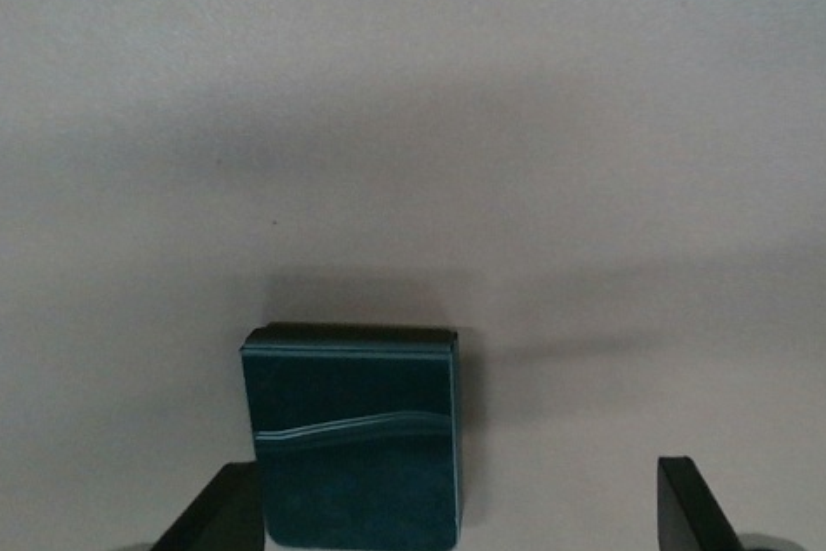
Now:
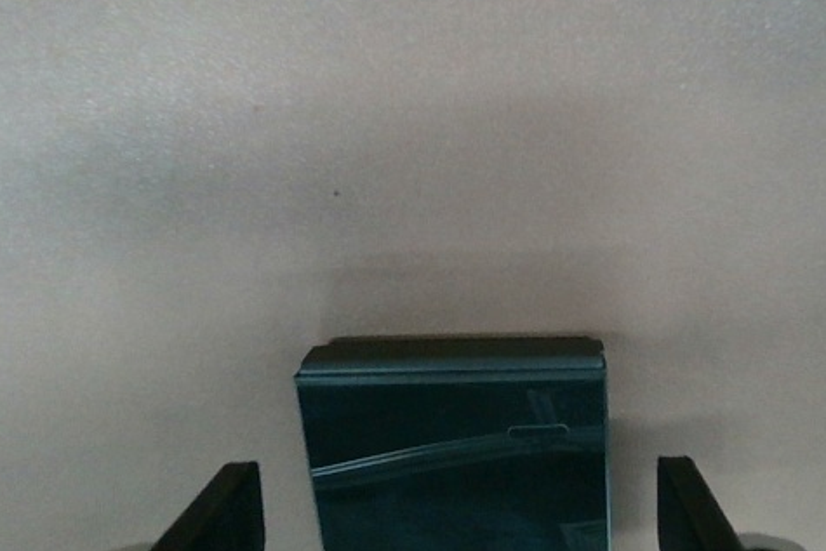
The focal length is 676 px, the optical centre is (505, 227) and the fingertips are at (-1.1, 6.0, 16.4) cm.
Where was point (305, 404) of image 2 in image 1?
[249, 374]
